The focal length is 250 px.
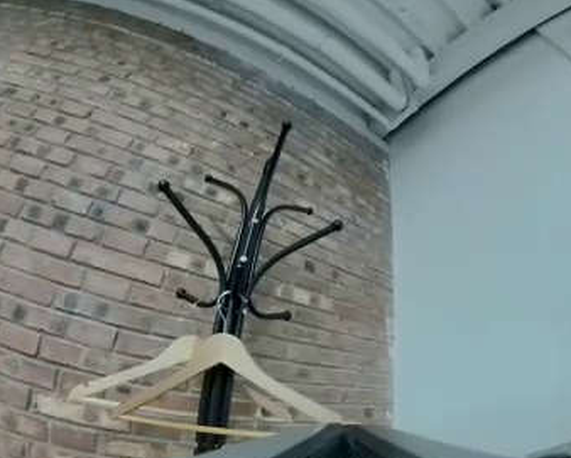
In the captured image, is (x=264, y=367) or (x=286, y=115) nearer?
(x=264, y=367)

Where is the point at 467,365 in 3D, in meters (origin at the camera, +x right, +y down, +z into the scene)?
(0.525, 0.376, 0.546)

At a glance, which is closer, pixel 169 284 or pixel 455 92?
pixel 169 284

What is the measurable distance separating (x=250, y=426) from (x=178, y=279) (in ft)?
1.349

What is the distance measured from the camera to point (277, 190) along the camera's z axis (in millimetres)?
910

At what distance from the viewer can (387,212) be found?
1.176 metres

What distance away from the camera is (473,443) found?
40.1cm

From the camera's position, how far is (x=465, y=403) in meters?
0.490

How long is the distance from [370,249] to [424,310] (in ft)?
1.084

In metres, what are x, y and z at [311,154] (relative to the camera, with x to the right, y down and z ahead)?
(0.102, -0.309, 1.084)

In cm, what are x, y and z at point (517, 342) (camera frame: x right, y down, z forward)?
(60.4, 26.1, 45.0)

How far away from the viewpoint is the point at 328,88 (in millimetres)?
1271

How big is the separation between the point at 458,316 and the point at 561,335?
31.9 cm

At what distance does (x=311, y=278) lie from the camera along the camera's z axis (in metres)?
0.805

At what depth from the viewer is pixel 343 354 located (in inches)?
28.47

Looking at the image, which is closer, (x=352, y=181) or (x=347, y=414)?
(x=347, y=414)

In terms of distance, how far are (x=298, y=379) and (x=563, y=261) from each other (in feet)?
2.655

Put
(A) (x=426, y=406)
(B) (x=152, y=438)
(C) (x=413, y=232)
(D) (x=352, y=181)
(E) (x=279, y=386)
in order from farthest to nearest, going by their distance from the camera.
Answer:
(D) (x=352, y=181), (C) (x=413, y=232), (A) (x=426, y=406), (B) (x=152, y=438), (E) (x=279, y=386)

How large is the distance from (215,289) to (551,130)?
1.169 meters

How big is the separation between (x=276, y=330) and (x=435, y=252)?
651mm

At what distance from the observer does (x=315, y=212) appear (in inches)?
37.22

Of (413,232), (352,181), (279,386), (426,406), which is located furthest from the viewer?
(352,181)

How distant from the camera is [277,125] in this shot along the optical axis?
1.066 m
